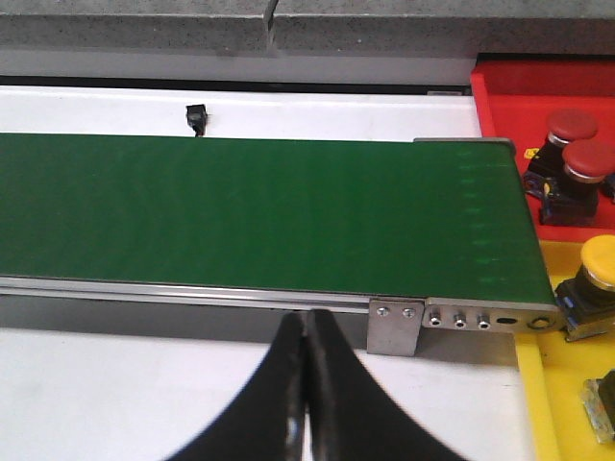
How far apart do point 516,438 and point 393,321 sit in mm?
104

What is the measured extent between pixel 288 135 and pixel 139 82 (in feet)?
0.71

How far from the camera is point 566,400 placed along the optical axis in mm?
307

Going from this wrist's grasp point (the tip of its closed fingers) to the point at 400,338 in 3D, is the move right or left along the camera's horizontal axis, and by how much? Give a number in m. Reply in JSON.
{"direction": "right", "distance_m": 0.059}

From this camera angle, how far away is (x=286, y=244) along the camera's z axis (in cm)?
31.8

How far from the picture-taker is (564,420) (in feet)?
0.98

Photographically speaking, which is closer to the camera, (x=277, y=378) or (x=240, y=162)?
(x=277, y=378)

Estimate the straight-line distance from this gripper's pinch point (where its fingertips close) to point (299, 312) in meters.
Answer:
0.19

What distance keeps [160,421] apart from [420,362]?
18.1cm

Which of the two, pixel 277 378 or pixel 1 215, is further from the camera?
pixel 1 215

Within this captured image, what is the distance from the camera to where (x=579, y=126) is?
0.37m

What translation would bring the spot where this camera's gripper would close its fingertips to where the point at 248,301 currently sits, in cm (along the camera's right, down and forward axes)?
(-4.1, 2.0, 18.3)

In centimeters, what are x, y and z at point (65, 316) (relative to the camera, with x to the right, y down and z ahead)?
(-19.2, 7.5, 37.2)

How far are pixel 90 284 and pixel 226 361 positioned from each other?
10.7 cm

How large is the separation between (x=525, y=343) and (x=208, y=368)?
217 mm

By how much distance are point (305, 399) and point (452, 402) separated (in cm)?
26.0

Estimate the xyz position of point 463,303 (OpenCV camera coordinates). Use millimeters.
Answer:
(90, 49, 279)

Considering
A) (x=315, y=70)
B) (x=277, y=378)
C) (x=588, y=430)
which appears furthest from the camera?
(x=315, y=70)

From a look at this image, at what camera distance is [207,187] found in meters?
0.36

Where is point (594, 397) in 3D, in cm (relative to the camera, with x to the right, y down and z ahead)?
(17.3, 10.8, 29.0)

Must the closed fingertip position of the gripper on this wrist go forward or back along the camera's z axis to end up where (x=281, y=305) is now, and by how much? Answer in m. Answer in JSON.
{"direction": "forward", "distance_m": 0.182}

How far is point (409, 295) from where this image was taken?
286 millimetres

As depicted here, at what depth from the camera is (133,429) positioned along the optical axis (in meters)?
0.31

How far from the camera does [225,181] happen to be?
36.2cm

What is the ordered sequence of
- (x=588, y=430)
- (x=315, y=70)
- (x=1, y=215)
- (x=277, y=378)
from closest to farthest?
(x=277, y=378)
(x=588, y=430)
(x=1, y=215)
(x=315, y=70)

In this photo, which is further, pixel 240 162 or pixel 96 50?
pixel 96 50

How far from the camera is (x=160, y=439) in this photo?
0.31m
